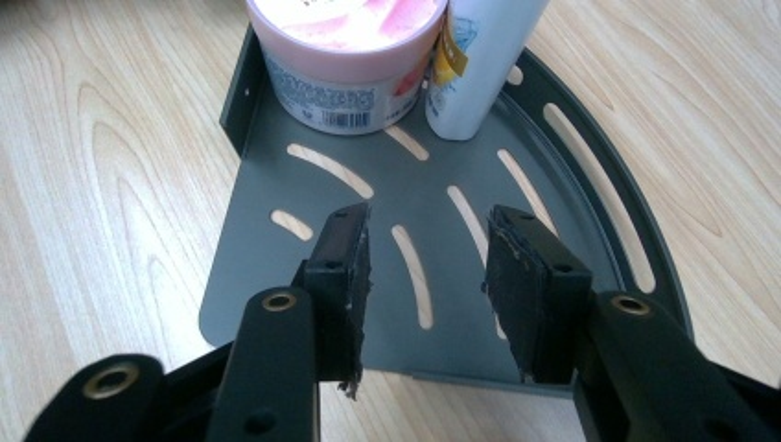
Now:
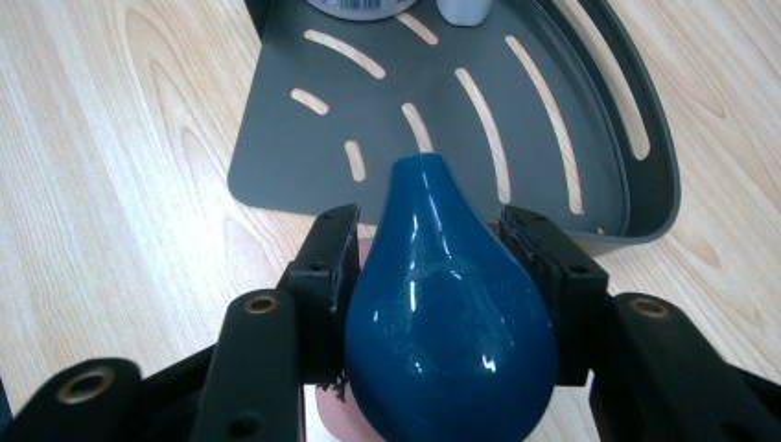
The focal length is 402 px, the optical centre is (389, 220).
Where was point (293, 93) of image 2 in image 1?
[274, 215]
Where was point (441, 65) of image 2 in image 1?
[432, 183]
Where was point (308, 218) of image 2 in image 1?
hidden
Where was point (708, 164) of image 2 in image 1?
[710, 287]
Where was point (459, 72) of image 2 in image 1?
[451, 190]
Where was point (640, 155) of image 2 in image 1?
[645, 287]
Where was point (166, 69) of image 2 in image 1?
[134, 188]
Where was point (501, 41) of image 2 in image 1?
[494, 156]
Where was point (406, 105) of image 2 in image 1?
[396, 228]
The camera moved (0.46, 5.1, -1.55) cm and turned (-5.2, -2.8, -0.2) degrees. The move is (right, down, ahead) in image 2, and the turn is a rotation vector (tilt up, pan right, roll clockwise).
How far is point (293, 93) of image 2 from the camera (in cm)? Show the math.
Same point in image 1: (274, 215)
Lens distortion: small
Without the rotation = (274, 215) rotated by (5.2, 2.8, 0.2) degrees = (295, 178)
Parallax in y = 178 - 93 = 85 px
Pixels from centre = 178 - 220 = -42 px
Depth = (focal length · move down - pixels from centre · move ahead) / parallax = (402 · 5.1 - (-42) · (-1.55)) / 85 = (2050.2 - 65.1) / 85 = 1985.1 / 85 = 23.4 cm
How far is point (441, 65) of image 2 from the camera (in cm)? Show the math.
Same point in image 1: (432, 183)
Lens distortion: small
Without the rotation = (432, 183) rotated by (5.2, 2.8, 0.2) degrees = (453, 146)
Parallax in y = 146 - 65 = 81 px
Pixels from centre = 146 - 220 = -74 px
Depth = (focal length · move down - pixels from centre · move ahead) / parallax = (402 · 5.1 - (-74) · (-1.55)) / 81 = (2050.2 - 114.7) / 81 = 1935.5 / 81 = 23.9 cm
